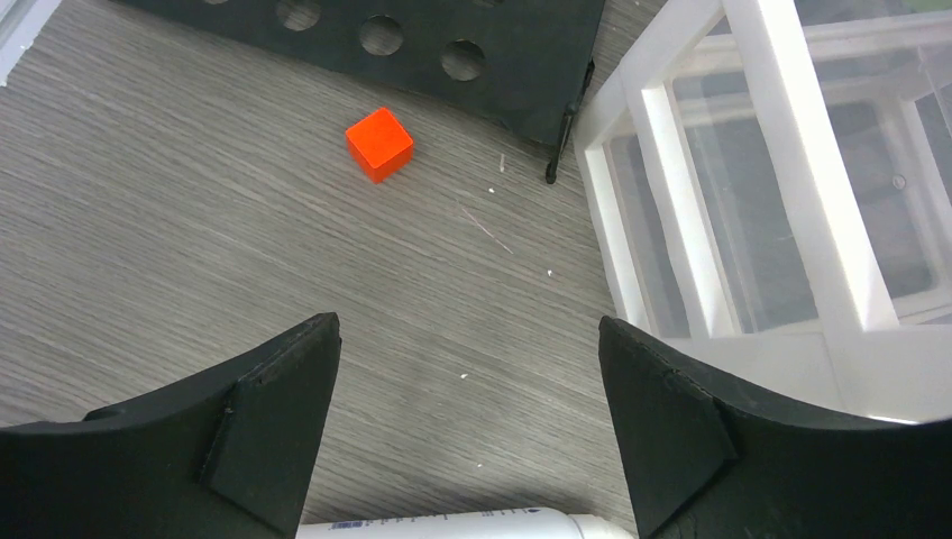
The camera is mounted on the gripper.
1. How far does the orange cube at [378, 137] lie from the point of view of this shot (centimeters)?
24.0 centimeters from the camera.
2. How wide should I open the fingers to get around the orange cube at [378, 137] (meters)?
It measures about 0.028 meters.
